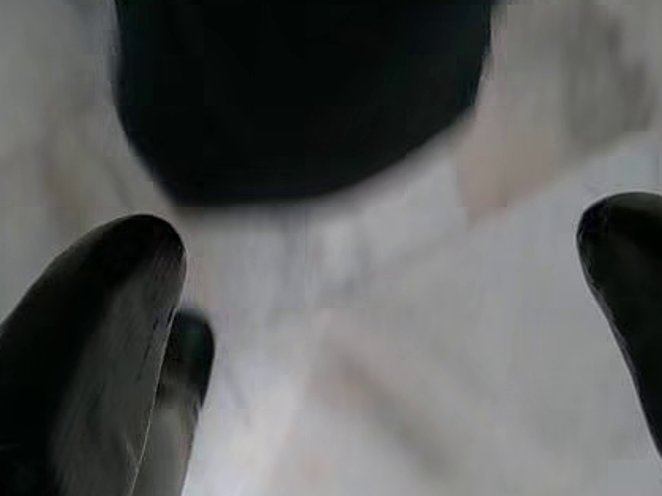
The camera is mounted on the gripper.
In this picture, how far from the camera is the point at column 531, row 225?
Looks like 27.3in.
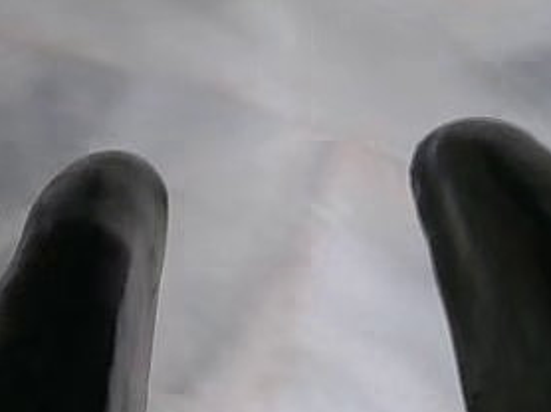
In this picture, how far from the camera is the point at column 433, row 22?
Looks like 27.1in.
